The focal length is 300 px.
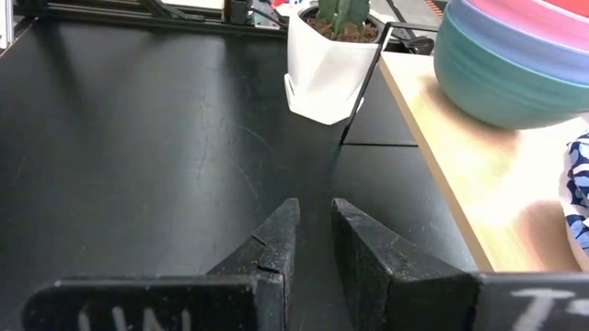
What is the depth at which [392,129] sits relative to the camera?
0.485 meters

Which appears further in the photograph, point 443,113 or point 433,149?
point 443,113

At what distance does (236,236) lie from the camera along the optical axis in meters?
0.325

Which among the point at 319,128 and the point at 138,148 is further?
the point at 319,128

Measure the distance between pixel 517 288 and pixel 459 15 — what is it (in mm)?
256

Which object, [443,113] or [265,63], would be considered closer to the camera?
[443,113]

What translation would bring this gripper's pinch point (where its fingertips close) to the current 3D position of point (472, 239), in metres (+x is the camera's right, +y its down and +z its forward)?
(0.106, 0.029, 0.084)

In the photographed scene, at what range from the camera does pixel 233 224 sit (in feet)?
1.094

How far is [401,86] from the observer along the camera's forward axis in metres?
0.297

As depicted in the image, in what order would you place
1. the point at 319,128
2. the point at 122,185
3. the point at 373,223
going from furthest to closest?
the point at 319,128, the point at 122,185, the point at 373,223

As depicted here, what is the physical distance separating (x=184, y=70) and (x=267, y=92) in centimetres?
14.6

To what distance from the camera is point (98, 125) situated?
0.399m

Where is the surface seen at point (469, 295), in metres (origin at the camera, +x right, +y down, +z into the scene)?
(0.023, 0.017, 0.040)

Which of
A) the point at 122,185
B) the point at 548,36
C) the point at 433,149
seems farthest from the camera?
the point at 122,185

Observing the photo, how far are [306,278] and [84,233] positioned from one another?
0.761ft

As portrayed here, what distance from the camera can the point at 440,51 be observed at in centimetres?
25.7

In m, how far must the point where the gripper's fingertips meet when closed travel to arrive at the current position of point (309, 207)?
0.257

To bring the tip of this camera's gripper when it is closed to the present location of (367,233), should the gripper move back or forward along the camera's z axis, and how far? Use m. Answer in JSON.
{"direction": "back", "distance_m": 0.031}

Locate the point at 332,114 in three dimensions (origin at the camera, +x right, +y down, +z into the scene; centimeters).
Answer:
(5.8, -8.0, 45.7)

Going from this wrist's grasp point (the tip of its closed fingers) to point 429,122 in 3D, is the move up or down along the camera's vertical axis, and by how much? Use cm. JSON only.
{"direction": "up", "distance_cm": 5.7}

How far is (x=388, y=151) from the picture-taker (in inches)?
17.75

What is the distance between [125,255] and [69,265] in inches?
1.90

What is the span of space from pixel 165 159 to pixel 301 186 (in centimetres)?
17.5

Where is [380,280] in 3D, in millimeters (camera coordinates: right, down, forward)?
(19, 25, 67)

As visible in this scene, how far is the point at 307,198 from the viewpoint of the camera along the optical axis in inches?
14.65

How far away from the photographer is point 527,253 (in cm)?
18.6

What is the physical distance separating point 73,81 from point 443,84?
50.4cm
